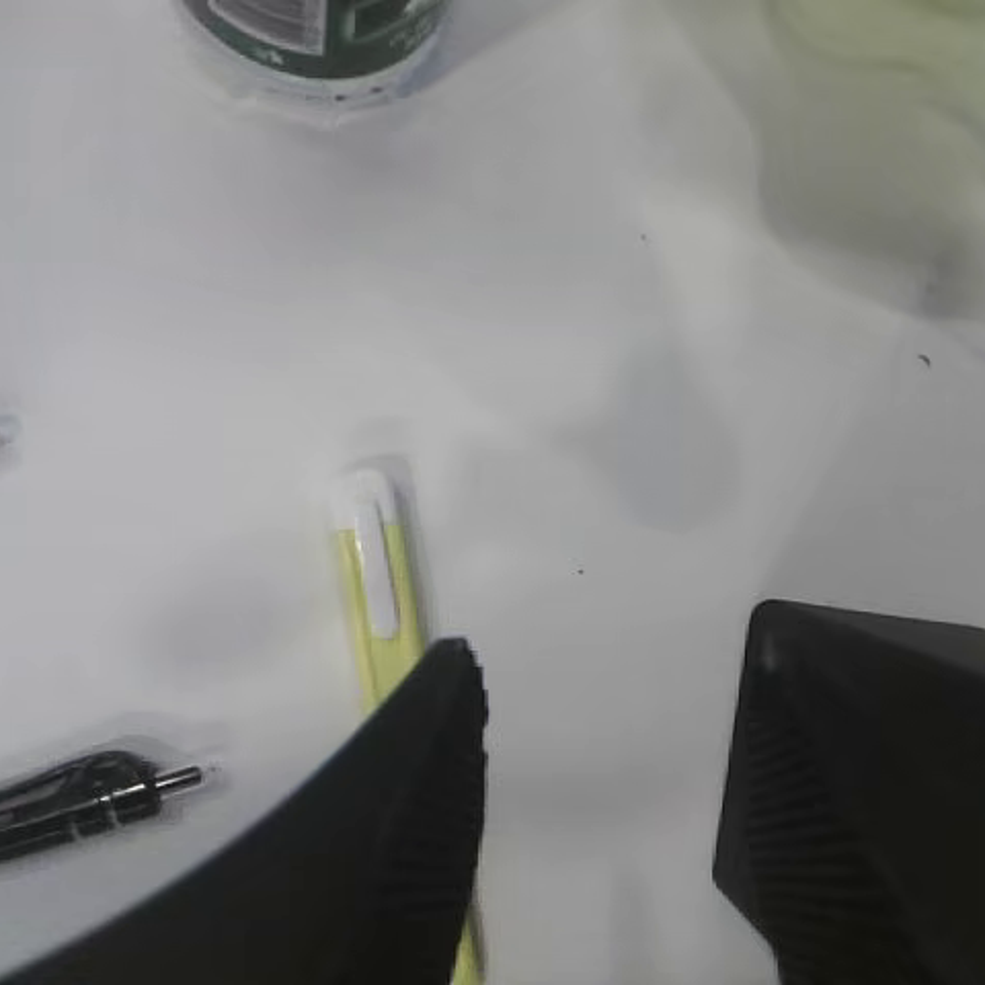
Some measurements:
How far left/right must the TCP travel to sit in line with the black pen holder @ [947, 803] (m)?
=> Right by 0.026 m
